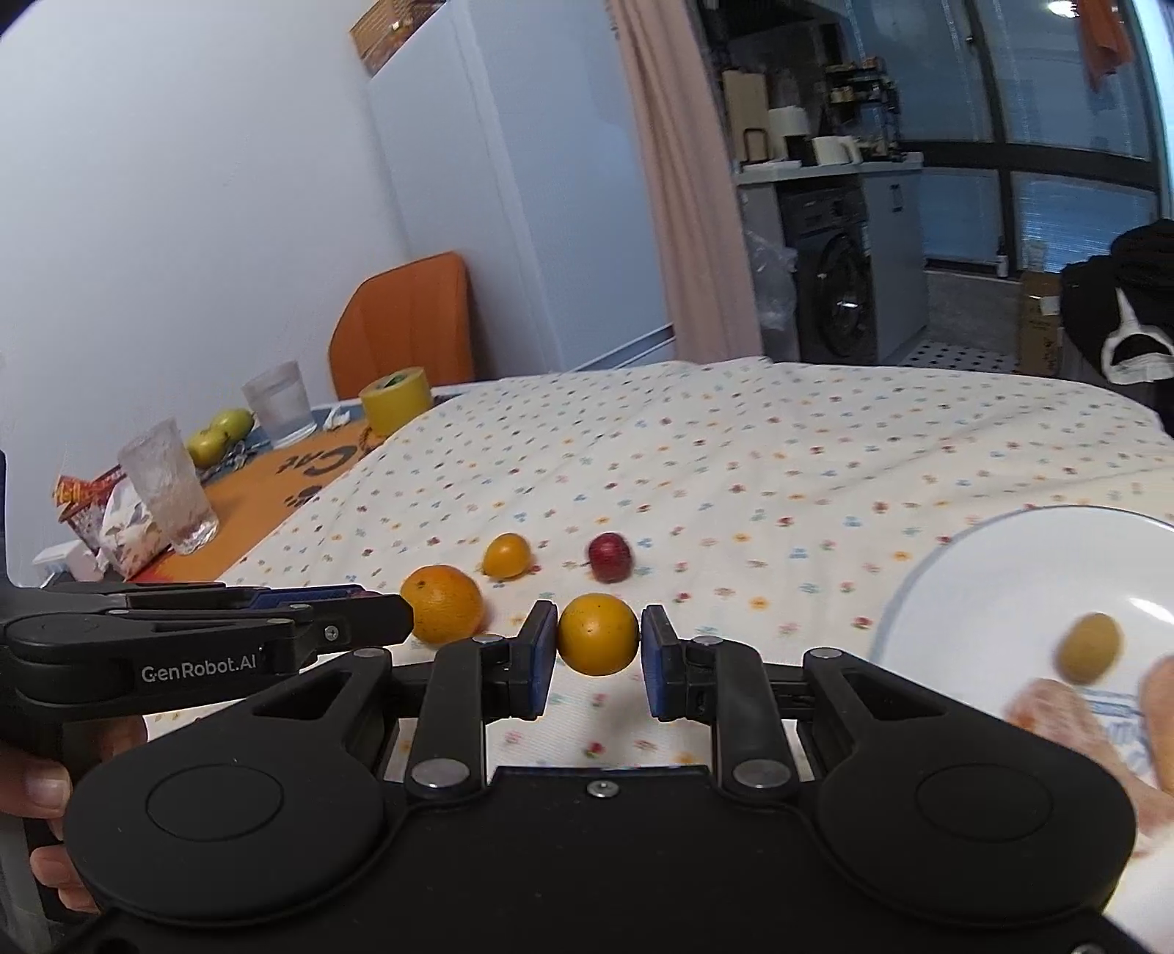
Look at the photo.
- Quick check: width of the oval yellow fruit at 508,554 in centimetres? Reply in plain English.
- The real-world width of the oval yellow fruit at 508,554 is close to 2.9 cm.
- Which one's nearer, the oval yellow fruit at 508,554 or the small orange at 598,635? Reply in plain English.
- Comparing how far the oval yellow fruit at 508,554 and the small orange at 598,635 are from the camera, the nearer is the small orange.
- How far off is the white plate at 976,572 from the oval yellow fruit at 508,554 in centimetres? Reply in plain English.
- Straight-line distance, the oval yellow fruit at 508,554 to the white plate at 976,572: 23.1 cm.
